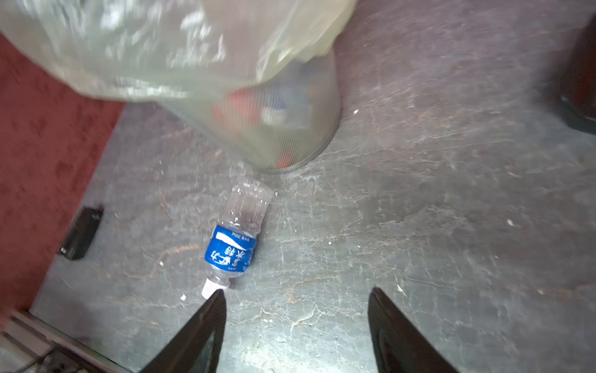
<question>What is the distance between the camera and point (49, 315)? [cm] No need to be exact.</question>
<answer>43 centimetres.</answer>
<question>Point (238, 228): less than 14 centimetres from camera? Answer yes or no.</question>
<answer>No.</answer>
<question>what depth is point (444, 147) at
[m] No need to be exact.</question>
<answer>0.28 metres.</answer>
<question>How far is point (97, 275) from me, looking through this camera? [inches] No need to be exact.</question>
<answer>17 inches.</answer>
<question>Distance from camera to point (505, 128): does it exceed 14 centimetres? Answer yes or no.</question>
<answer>Yes.</answer>
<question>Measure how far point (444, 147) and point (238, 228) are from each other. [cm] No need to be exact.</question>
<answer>30 centimetres.</answer>
